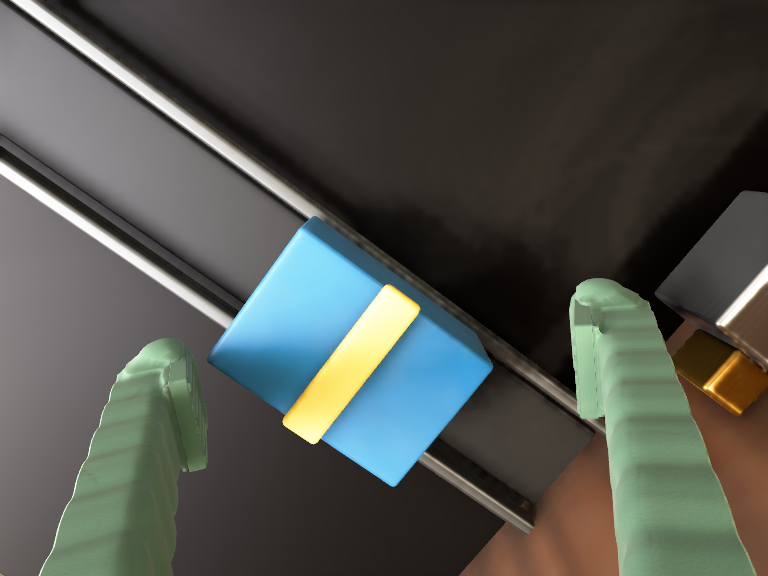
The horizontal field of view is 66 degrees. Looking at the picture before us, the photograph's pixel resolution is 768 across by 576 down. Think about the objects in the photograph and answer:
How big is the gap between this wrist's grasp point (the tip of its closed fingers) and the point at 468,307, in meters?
0.07

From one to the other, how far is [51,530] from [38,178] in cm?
18.6

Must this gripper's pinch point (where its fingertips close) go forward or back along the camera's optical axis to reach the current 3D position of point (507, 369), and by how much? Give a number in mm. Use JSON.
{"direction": "forward", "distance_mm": 56}

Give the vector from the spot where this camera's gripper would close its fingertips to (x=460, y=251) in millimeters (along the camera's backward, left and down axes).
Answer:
(-51, -36, -44)

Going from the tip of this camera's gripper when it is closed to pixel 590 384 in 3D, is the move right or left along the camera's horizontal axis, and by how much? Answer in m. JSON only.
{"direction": "right", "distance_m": 0.066}

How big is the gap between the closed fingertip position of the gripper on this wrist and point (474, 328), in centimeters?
5.5

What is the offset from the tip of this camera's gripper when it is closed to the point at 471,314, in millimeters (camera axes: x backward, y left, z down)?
(-58, -42, -14)

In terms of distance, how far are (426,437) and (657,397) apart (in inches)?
4.34

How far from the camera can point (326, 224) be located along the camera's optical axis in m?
0.25

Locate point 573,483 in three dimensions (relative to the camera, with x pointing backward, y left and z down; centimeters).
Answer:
(-28.7, -9.1, 9.4)

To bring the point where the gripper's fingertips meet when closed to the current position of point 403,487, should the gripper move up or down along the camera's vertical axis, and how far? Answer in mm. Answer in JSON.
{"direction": "down", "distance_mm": 77}

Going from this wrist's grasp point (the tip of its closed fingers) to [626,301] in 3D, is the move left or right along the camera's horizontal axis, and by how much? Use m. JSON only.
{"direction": "right", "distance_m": 0.083}

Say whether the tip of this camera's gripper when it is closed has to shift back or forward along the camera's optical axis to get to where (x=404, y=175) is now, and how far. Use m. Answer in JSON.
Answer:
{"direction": "forward", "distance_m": 0.043}

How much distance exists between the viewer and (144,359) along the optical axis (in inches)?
8.36

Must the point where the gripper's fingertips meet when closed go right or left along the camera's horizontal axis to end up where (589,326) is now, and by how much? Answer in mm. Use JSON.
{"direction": "right", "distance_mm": 64}

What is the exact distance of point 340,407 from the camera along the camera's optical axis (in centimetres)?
22.4

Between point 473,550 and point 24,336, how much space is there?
0.831 feet

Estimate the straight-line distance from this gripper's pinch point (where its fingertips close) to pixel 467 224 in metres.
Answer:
0.08

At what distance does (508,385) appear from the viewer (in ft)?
0.95

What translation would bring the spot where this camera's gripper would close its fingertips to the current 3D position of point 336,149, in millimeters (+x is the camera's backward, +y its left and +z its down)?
(-40, 22, -90)
